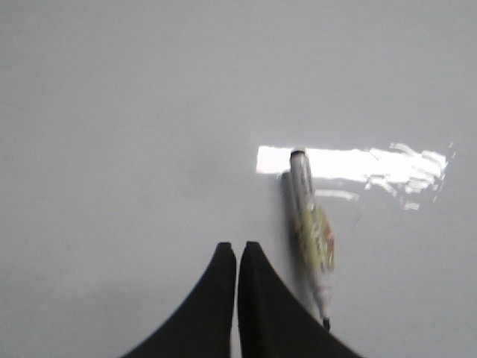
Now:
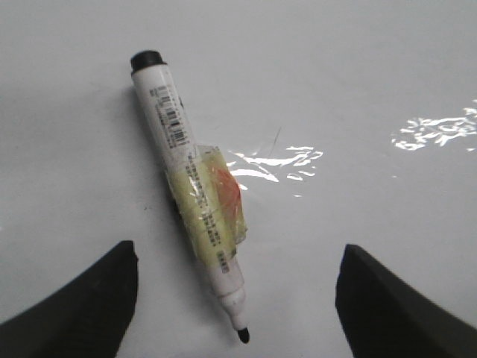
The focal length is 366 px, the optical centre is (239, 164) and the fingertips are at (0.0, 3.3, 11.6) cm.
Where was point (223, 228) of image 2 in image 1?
[325, 249]
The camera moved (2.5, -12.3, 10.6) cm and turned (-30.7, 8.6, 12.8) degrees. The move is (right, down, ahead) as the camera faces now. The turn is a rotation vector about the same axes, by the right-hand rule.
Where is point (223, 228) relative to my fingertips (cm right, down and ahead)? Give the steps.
In image 1: (325, 249)
Lens distortion: small
With the camera's turn undone = (325, 249) rotated by (30.7, -8.6, -12.8) degrees = (264, 34)
Parallax in y = 34 - 228 = -194 px
Pixels from centre = 34 - 164 = -130 px
Depth = (focal length × move down - pixels from centre × move ahead) / parallax = (366 × (-12.3) - (-130) × 10.6) / (-194) = (-4501.8 - (-1378)) / (-194) = -3123.8 / (-194) = 16.1 cm
Right of the camera = (x - centre x) × depth / focal length = (223 - 239) × 16.1 / 366 = -0.7 cm
Down from the camera = (y - centre y) × depth / focal length = (228 - 164) × 16.1 / 366 = 2.8 cm
Offset = (right, down, depth) - fingertips = (-0.7, 2.8, 16.1) - (0.0, 3.3, 11.6) = (-0.7, -0.5, 4.5) cm
Between the fingers? no
